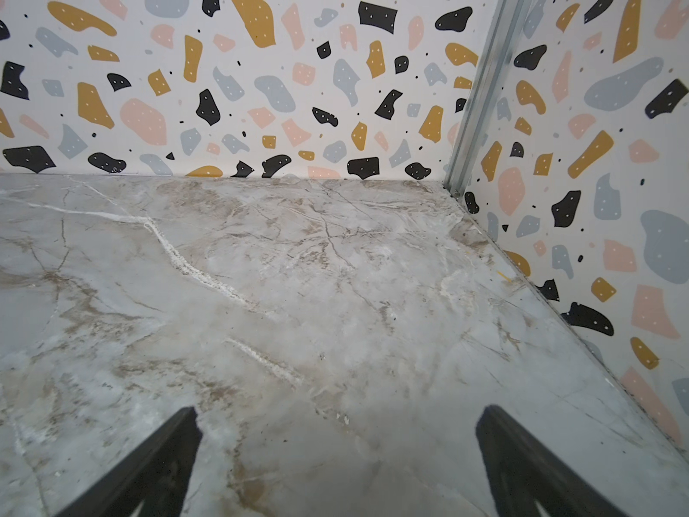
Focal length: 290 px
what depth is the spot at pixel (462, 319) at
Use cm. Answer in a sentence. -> Seen from the camera, the spot at pixel (462, 319) lies at a depth of 26.5 cm.
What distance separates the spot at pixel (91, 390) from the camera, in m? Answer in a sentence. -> The distance from the camera to the spot at pixel (91, 390) is 0.187 m.
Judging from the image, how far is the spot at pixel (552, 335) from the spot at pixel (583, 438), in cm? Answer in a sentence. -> The distance of the spot at pixel (552, 335) from the spot at pixel (583, 438) is about 8.4 cm.
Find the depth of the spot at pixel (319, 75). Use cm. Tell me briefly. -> The spot at pixel (319, 75) sits 41.3 cm from the camera.
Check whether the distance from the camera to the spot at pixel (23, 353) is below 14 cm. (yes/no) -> No.
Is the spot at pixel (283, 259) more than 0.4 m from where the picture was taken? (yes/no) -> No.
